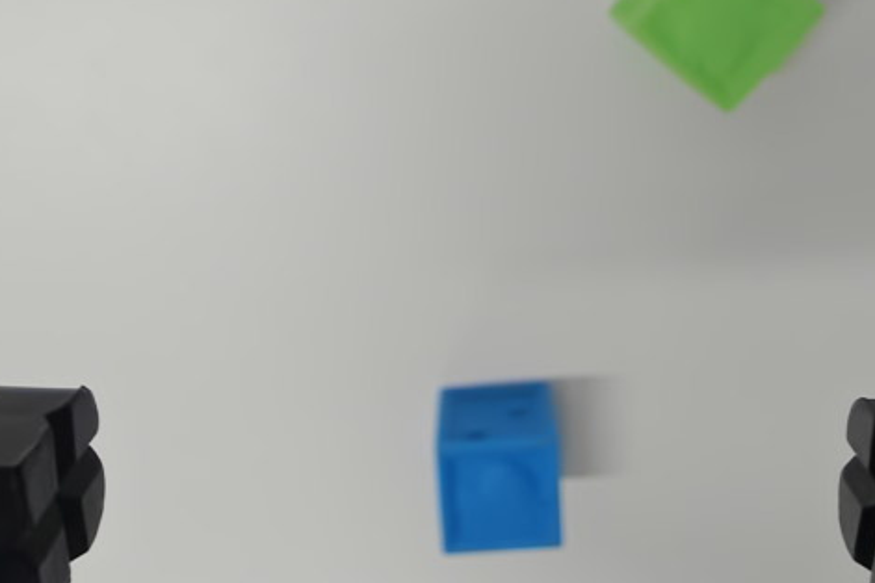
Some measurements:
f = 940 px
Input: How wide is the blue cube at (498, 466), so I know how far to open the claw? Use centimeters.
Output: Probably around 5.3cm.
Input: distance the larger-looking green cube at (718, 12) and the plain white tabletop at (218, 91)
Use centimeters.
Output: About 21.5cm.
